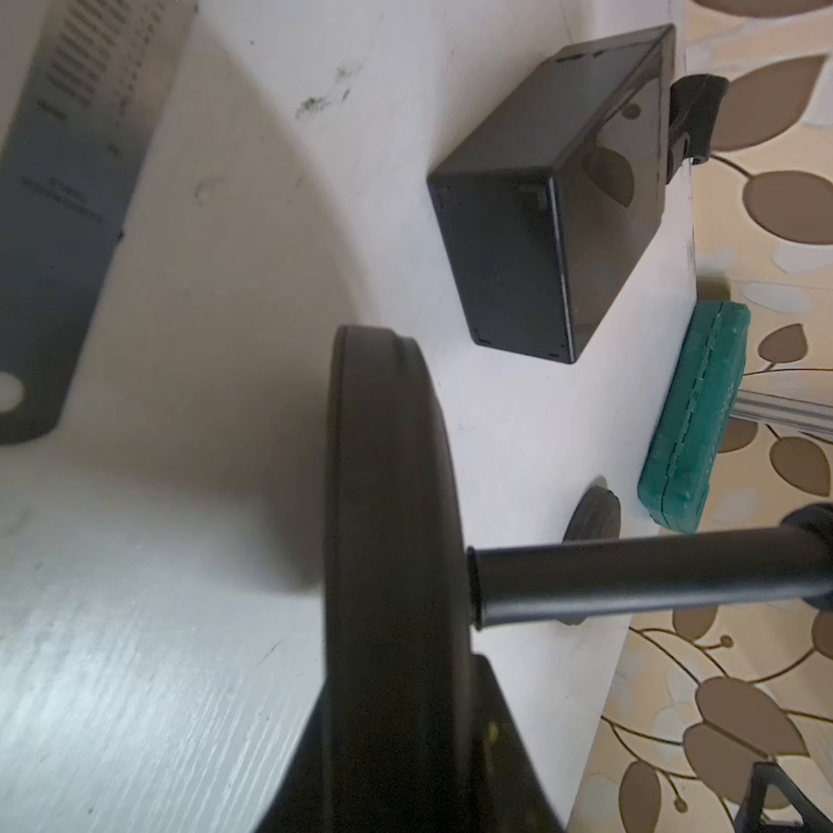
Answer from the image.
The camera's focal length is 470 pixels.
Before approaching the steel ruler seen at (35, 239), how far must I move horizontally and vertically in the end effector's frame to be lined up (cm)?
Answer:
left: 6.7, up: 7.7
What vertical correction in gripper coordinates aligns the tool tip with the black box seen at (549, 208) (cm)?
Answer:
up: 7.7
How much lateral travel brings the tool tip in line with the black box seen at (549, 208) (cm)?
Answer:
right: 4.0
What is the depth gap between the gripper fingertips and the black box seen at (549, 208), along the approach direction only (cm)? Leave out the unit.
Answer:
8.4
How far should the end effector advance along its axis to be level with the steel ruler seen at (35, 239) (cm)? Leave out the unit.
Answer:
2.5
